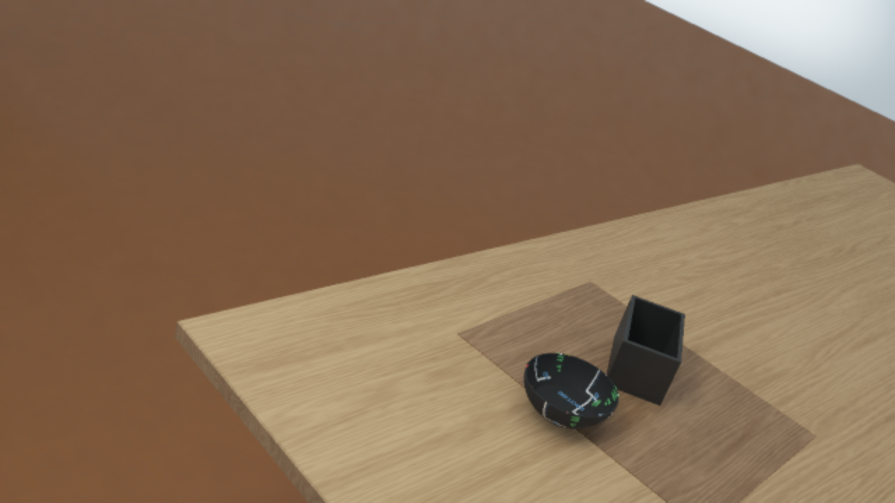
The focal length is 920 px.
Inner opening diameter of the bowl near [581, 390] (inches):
4.7
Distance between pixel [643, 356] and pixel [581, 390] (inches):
3.7
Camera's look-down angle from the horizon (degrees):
29
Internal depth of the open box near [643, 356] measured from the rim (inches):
2.7
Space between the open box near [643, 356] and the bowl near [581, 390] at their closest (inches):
1.6
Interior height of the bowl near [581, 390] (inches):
1.4
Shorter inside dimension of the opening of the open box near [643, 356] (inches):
2.7
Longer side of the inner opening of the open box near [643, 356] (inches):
4.7
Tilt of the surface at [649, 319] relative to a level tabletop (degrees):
90
